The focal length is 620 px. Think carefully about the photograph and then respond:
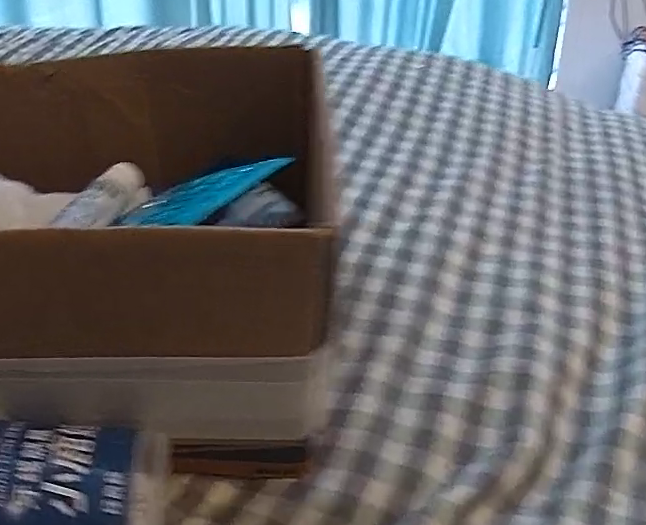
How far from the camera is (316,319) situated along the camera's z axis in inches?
7.01

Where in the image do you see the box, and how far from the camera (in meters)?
(98, 306), 0.168 meters

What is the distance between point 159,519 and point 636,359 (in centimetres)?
23.5

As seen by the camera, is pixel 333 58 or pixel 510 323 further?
pixel 333 58

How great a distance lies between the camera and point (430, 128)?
0.47 metres

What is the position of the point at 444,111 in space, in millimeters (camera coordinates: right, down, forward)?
(102, -127, 495)

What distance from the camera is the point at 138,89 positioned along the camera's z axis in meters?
0.32

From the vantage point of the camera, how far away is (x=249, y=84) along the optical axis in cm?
31.9

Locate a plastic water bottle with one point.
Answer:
[28, 511]

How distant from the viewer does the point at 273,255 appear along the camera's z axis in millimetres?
163

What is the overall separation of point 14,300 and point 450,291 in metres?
0.22

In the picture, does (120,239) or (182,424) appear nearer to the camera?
(120,239)

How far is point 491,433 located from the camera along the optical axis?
0.795 feet

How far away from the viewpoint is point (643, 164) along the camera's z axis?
453 mm

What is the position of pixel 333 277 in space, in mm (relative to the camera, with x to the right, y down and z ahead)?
(3, 4, 175)

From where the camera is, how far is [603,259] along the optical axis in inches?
13.81

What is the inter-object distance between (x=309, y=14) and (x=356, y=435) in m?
2.25

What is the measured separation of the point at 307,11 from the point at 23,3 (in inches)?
54.36

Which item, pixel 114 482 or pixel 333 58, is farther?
pixel 333 58
